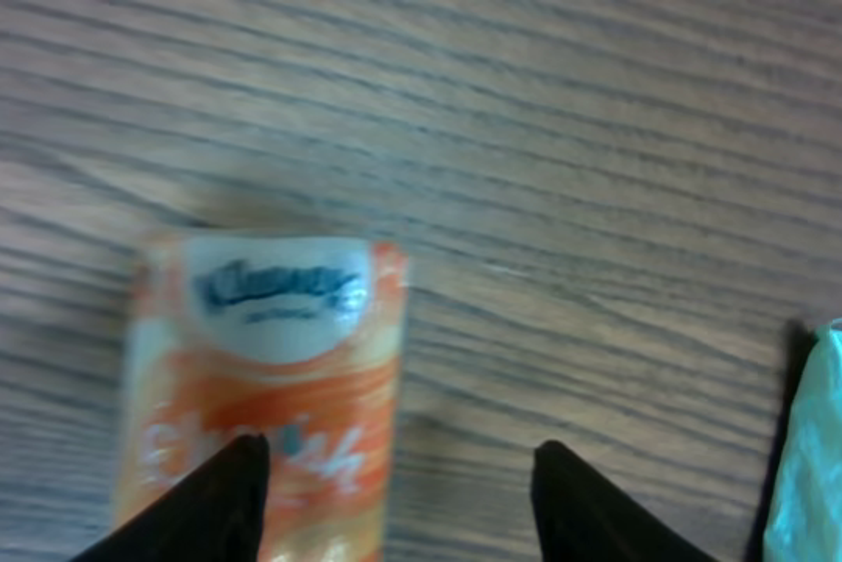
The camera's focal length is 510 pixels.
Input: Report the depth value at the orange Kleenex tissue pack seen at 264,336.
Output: Roughly 3.8 inches from the viewpoint.
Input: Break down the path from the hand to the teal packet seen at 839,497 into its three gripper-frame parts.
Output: 4.8 inches right, 1.7 inches down and 1.3 inches forward to get there.
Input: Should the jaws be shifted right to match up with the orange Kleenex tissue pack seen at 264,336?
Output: Nope
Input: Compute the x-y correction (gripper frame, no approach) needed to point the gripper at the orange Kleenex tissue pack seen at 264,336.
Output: Aligning the claw with the orange Kleenex tissue pack seen at 264,336 in the gripper's own frame takes 1.1 inches left and 0.8 inches up.
